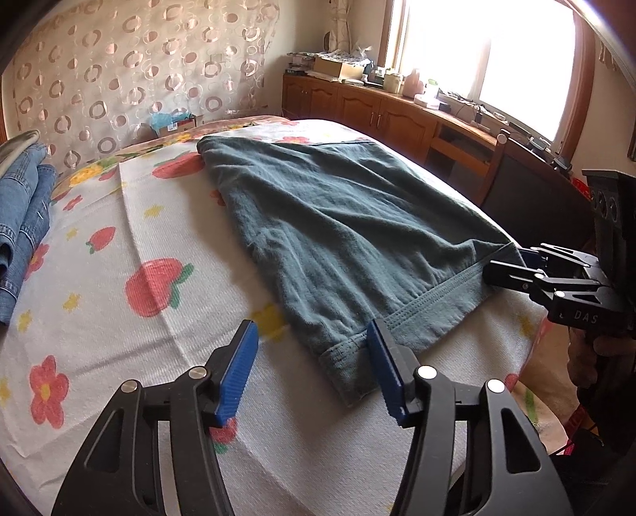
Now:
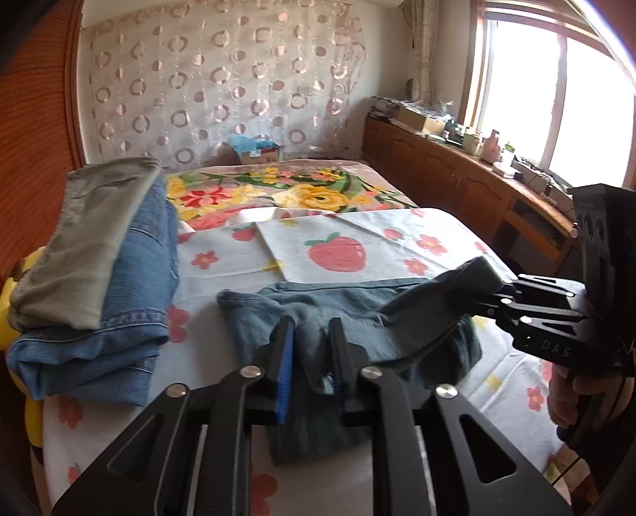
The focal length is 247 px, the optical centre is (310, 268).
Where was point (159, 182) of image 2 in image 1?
[34, 146]
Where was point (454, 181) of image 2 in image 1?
[375, 119]
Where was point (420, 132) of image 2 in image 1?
[337, 78]
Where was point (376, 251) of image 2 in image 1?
hidden
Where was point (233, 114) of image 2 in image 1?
[148, 94]
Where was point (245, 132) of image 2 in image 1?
[162, 109]
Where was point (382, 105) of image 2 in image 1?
[298, 59]
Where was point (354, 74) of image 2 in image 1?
[268, 35]
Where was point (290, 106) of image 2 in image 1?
[204, 76]
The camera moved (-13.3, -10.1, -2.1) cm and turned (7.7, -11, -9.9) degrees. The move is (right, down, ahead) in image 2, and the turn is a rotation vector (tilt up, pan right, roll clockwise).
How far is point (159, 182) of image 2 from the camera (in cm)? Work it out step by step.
In image 1: (34, 146)
Lens distortion: too large to triangulate
Depth ≈ 23.7 cm
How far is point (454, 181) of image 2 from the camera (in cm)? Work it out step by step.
In image 1: (375, 119)
Lens distortion: too large to triangulate
Depth ≈ 137.1 cm
